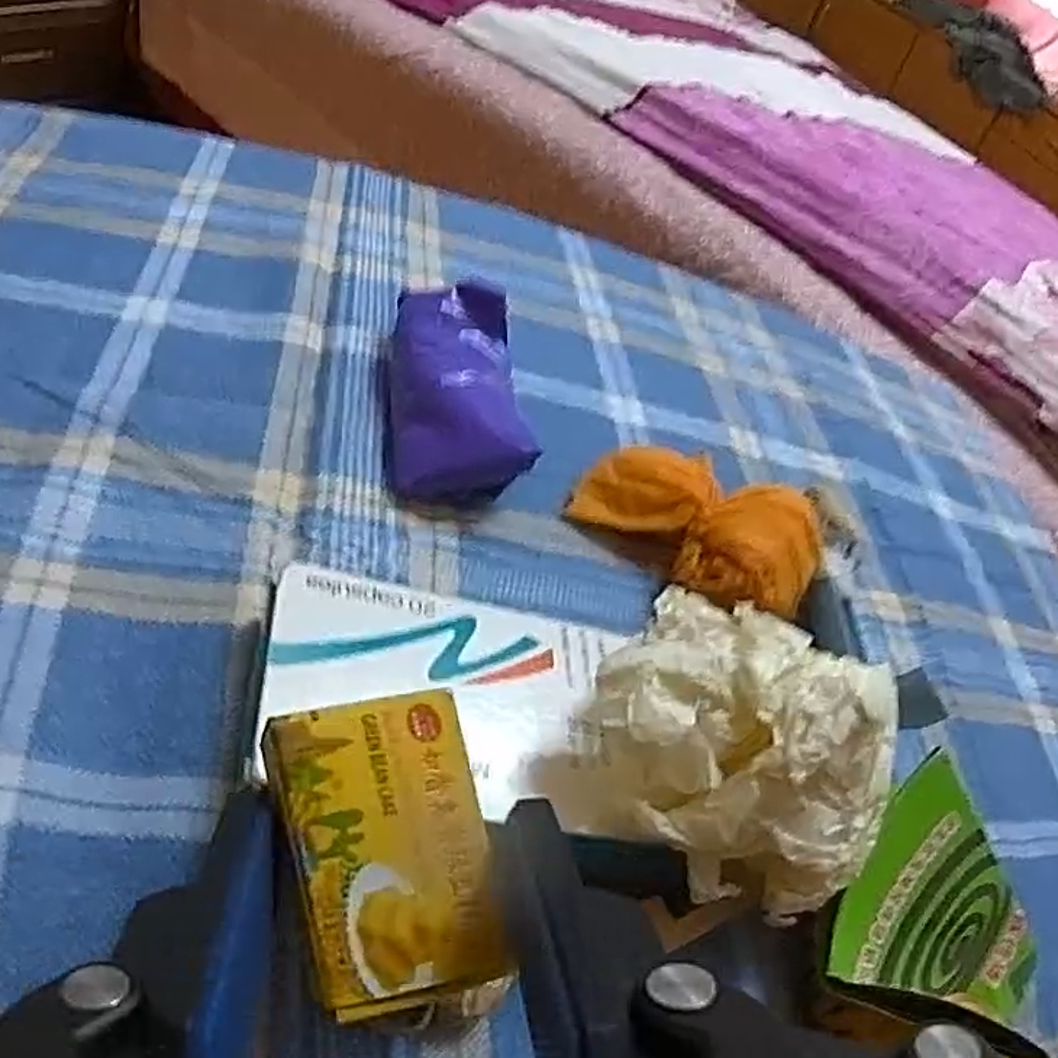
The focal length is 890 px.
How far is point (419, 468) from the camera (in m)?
0.21
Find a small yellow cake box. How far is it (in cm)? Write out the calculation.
Pixel: (376, 787)
Edges: (354, 703), (422, 1004)
Span in pixels = √((422 − 354)² + (1004 − 703)²) = 309 px
True span ≈ 4.1 cm
Depth = focal length × true span / span in pixels = 890 × 4.1 / 309 = 11.8 cm
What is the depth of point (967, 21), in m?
2.12
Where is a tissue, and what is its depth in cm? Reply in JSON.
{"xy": [745, 742], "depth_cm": 13.4}
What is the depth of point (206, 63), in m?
1.20
